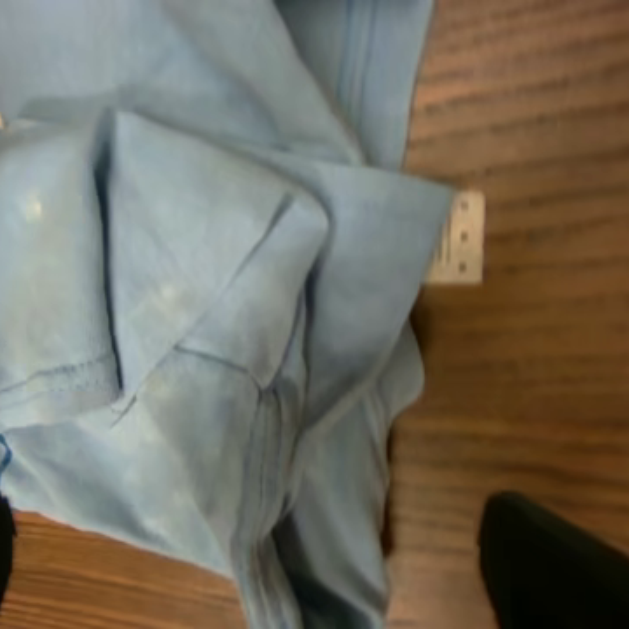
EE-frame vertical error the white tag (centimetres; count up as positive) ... 1.6
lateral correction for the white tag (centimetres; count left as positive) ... -6.1
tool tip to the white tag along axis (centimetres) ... 8.5
